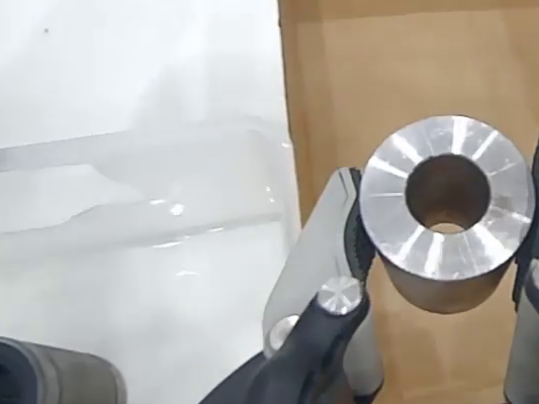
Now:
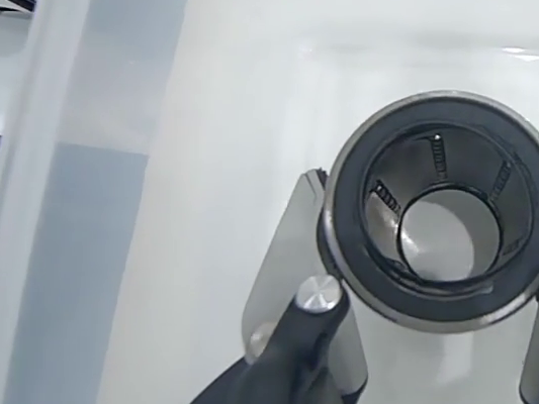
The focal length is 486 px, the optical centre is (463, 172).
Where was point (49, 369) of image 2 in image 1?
out of view
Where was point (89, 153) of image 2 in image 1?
out of view
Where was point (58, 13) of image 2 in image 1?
out of view
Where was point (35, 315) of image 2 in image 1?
out of view
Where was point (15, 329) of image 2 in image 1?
out of view
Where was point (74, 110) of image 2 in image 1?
out of view
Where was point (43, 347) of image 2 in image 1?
out of view
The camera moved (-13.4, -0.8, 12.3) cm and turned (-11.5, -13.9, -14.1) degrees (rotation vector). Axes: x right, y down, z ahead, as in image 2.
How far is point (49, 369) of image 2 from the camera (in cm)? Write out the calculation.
Match in image 1: out of view, so can't triangulate
Estimated depth ≈ 7.7 cm
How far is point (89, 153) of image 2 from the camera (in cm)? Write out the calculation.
Match in image 1: out of view, so can't triangulate
Estimated depth ≈ 8.4 cm
